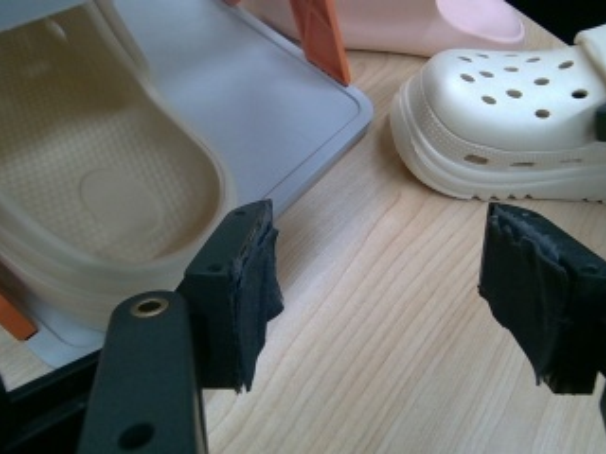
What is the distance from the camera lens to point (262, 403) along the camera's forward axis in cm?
18.8

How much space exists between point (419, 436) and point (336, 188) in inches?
5.76

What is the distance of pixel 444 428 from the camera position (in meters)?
0.197

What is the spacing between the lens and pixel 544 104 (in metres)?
0.236

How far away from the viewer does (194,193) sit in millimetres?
183

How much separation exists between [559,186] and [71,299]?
0.300 metres

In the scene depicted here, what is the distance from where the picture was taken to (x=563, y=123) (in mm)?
236

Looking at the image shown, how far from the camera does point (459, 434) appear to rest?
19.7 cm

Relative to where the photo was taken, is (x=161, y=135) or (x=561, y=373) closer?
(x=561, y=373)

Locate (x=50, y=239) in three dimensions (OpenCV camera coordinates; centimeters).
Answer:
(-8.3, 0.4, 14.3)

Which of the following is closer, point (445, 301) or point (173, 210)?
point (173, 210)

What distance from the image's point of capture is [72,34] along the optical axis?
194 millimetres

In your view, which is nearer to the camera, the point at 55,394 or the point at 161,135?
the point at 55,394

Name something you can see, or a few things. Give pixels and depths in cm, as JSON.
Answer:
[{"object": "held clog", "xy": [523, 114], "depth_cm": 23.4}]

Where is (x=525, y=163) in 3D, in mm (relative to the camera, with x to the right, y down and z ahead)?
(145, -41, 256)

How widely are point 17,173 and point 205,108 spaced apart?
0.111m

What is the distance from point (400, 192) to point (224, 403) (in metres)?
0.165

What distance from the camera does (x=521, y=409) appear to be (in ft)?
0.687
